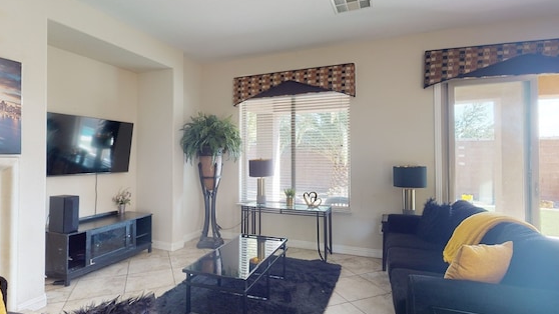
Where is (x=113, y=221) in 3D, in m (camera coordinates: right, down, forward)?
(-1.95, 0.75, 3.44)

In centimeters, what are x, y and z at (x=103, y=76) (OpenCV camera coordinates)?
(-225, -103, 370)

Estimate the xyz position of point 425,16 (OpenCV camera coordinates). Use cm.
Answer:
(154, -150, 324)

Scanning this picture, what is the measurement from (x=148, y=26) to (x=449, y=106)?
143 inches

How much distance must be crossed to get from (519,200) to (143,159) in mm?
4635

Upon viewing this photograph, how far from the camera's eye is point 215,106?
4.66 metres

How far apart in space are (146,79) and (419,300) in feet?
13.2

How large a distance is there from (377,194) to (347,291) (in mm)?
1414

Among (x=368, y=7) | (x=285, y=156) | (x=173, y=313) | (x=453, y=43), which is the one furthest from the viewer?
(x=285, y=156)

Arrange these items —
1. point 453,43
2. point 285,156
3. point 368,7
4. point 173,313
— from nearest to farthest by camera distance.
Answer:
point 173,313
point 368,7
point 453,43
point 285,156

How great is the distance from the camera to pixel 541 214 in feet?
11.3

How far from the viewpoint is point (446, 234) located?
2.87 metres

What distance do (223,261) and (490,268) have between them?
5.88 ft

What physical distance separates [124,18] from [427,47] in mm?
3480

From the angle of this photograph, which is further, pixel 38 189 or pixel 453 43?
pixel 453 43

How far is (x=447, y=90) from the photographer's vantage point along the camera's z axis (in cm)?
367

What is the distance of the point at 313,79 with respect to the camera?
4070 millimetres

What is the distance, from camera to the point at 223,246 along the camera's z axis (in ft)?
9.44

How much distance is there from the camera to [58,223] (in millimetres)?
2854

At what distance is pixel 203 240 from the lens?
4.16 m

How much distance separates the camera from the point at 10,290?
222cm

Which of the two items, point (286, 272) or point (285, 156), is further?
point (285, 156)
